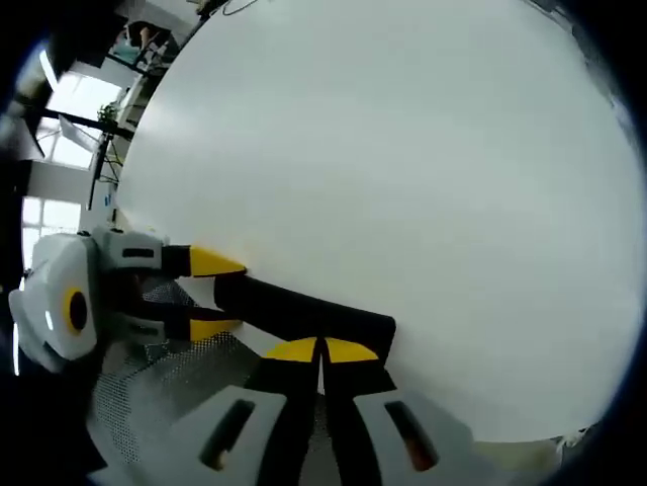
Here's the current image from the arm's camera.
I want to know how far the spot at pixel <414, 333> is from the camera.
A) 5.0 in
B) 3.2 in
A)
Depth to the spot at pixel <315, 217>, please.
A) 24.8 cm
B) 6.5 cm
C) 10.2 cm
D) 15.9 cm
D)
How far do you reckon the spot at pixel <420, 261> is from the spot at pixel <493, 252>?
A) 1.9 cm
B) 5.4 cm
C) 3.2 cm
B)
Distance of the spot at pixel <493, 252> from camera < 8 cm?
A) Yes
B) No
B)
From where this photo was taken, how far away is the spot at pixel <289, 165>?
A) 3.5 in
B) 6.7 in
B)
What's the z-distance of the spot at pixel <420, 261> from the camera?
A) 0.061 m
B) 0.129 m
B)
